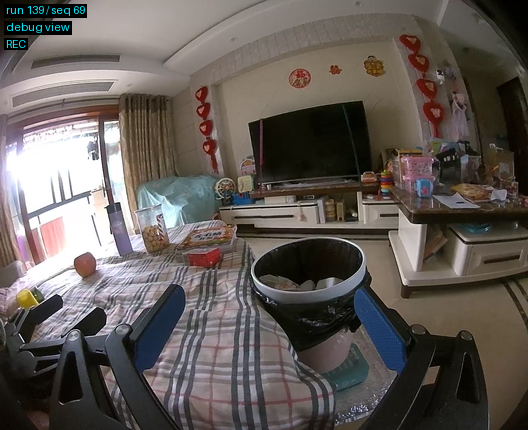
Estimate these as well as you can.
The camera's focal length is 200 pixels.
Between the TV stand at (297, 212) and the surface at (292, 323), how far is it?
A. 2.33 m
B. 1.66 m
B
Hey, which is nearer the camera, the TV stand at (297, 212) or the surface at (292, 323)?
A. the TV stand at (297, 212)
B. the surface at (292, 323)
B
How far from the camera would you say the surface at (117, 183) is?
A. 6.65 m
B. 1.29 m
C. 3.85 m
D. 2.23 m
D
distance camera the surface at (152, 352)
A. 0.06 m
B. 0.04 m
A
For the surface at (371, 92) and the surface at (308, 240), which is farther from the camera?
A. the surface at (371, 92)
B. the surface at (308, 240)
A
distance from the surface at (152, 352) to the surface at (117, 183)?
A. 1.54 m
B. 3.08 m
B
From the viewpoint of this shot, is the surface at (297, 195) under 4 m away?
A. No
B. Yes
B
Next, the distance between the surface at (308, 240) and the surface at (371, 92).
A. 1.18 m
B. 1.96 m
B
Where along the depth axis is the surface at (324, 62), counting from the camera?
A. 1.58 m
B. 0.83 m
A
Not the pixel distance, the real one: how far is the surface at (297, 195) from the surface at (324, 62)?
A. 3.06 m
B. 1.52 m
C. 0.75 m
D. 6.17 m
B
